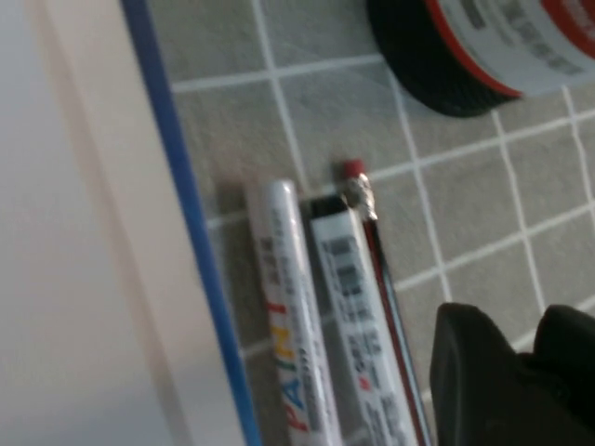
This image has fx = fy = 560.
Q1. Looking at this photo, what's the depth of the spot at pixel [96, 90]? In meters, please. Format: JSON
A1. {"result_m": 0.107}

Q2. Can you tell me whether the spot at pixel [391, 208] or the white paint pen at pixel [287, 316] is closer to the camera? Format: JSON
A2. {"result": "white paint pen at pixel [287, 316]"}

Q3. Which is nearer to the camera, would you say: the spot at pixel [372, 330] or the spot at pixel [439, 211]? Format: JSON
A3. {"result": "spot at pixel [372, 330]"}

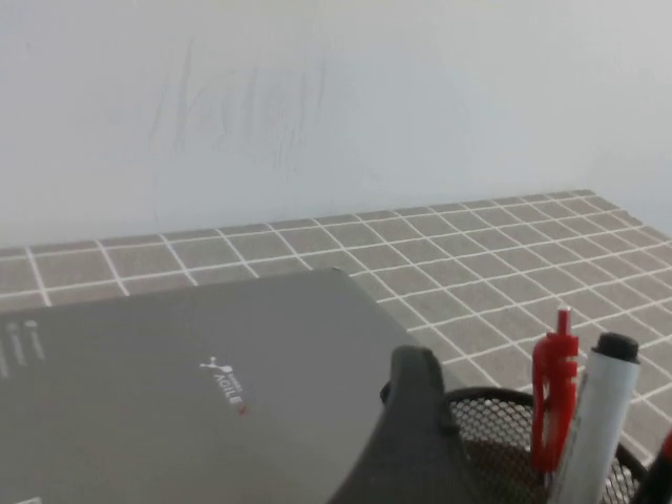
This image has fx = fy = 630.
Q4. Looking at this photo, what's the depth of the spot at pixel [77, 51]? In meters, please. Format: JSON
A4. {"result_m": 0.430}

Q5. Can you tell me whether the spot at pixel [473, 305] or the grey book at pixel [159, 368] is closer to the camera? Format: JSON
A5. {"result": "grey book at pixel [159, 368]"}

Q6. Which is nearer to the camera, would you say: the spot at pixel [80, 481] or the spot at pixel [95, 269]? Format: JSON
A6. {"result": "spot at pixel [80, 481]"}

